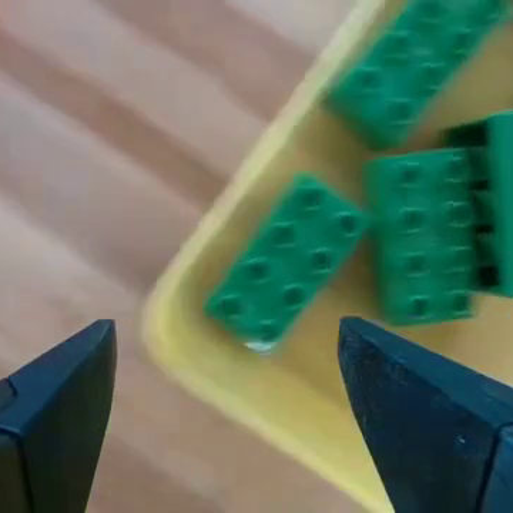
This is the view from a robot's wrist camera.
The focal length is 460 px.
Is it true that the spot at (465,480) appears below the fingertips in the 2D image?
Yes
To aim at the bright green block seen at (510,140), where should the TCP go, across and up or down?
Right: 9.8 cm, then up: 3.8 cm
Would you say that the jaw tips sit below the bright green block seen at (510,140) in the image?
Yes
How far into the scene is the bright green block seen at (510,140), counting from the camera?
15.5 cm
